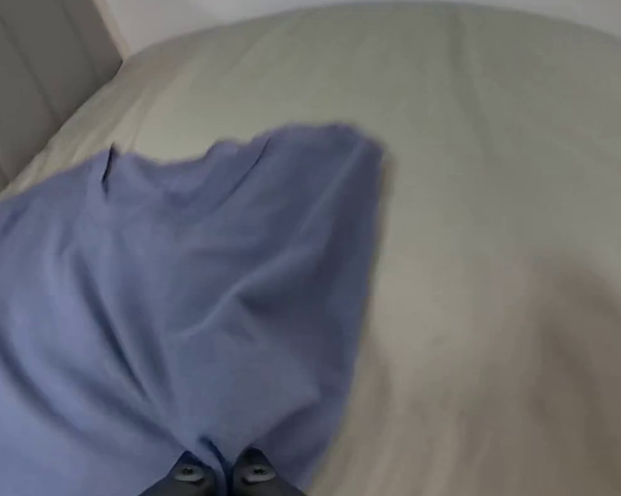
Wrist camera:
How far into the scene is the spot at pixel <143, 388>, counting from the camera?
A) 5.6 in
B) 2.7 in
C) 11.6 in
A) 5.6 in
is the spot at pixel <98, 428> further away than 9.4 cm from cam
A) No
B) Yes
B) Yes
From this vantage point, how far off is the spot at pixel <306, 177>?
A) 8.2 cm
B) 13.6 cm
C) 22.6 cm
C) 22.6 cm
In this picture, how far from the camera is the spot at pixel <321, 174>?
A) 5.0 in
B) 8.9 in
B) 8.9 in
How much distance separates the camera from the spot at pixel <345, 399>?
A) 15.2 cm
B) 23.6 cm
A) 15.2 cm
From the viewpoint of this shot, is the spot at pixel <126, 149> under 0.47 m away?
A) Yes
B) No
A) Yes
